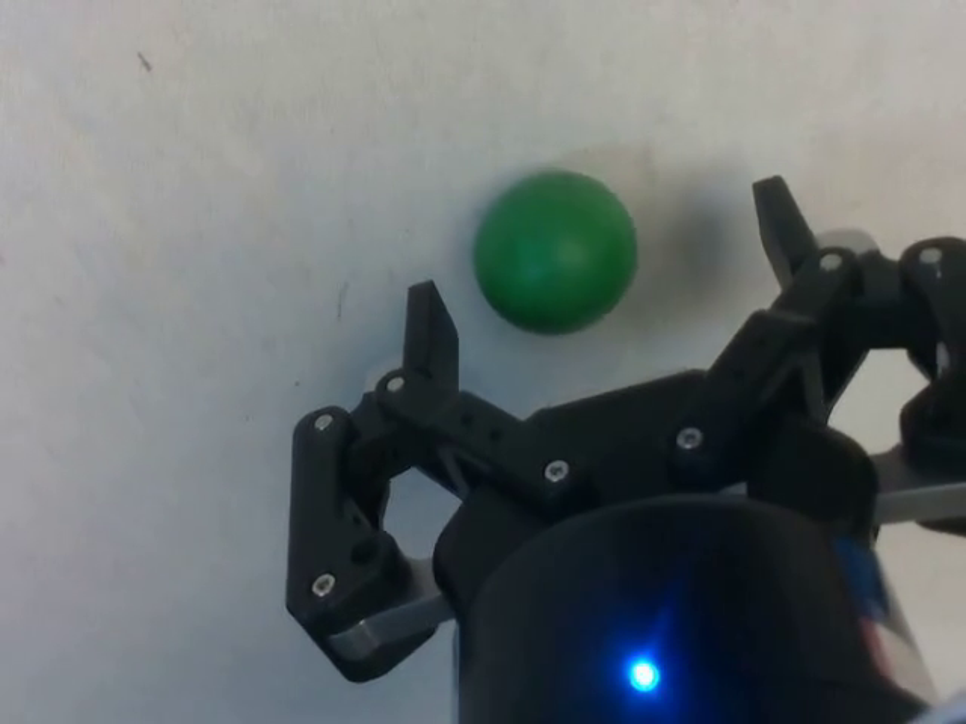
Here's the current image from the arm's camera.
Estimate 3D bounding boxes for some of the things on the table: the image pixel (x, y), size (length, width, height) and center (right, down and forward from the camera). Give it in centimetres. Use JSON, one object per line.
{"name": "green ball", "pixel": [556, 252], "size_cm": [4.1, 3.5, 3.9], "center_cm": [1.8, -3.3, 24.5]}

